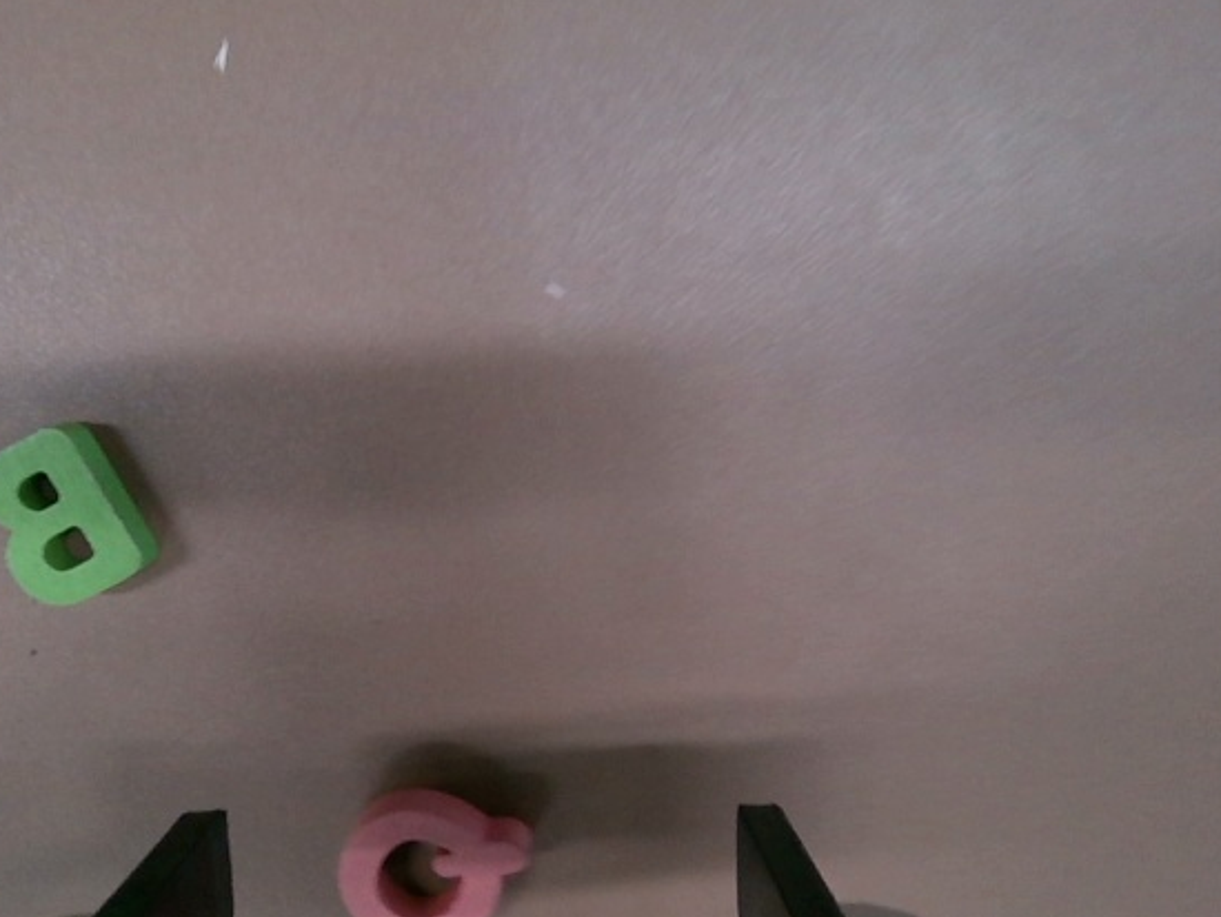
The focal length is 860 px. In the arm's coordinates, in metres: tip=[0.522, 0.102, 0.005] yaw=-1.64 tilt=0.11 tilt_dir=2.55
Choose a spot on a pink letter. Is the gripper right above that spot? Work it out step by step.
Pink letter: at (414, 873)
Spot straight below the gripper: (490, 787)
Gap right in the picture ≈ -0.017 m
Gap up in the picture ≈ -0.020 m
Picture right, in the arm's axes = (cos(yaw), sin(yaw)) = (cos(-1.64), sin(-1.64)) = (-0.069, -0.998)
Picture up, in the arm's axes = (-sin(yaw), cos(yaw)) = (0.998, -0.069)
Move = gap right × picture right + gap up × picture up = -0.017 × (-0.069, -0.998) + (-0.020) × (0.998, -0.069) = (-0.019, 0.018) m
Target = tip + move = (0.522, 0.102) + (-0.019, 0.018) = (0.503, 0.120) m
Length of the move = √((-0.019)² + 0.018²) = 0.026 m
Lined up (within 0.02 m)? 0.026 ≥ 0.02, so no
